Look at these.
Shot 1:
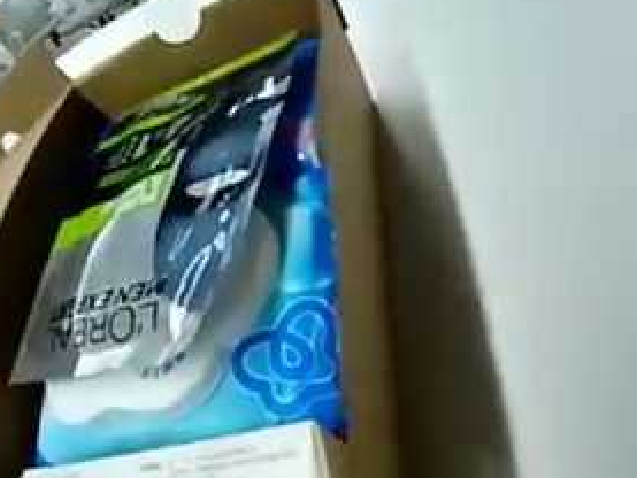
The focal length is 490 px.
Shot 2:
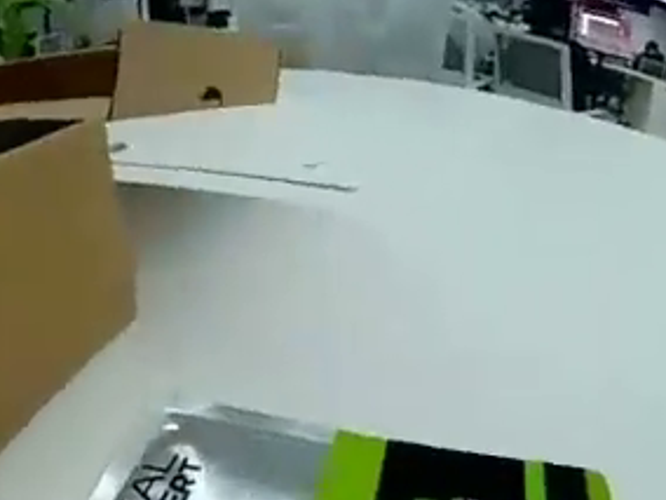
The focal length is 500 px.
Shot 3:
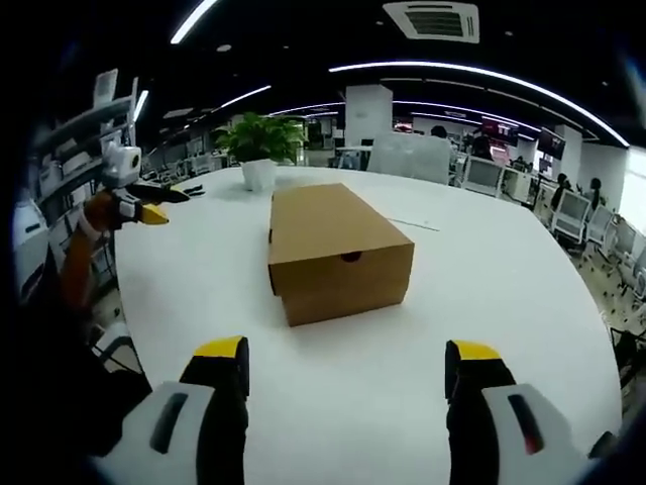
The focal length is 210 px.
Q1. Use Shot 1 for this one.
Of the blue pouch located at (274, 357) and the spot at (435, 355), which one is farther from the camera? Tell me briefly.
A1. Probably the spot at (435, 355).

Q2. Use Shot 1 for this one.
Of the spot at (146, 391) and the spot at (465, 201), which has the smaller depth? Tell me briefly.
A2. Closer: the spot at (146, 391)

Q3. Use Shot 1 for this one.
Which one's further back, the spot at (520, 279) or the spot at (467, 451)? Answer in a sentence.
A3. My answer is the spot at (520, 279).

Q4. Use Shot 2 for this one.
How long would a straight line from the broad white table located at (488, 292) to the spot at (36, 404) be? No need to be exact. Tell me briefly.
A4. About 21 centimetres apart.

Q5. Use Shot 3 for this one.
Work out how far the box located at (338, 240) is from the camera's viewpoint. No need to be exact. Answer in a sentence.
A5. It's about 24 centimetres away.

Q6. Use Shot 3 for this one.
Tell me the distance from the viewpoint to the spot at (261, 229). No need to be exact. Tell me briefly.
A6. Around 48 centimetres.

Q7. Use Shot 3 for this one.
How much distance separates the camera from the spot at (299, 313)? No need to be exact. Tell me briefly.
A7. Somewhere near 23 centimetres.

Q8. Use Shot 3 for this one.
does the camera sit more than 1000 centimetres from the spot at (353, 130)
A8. no

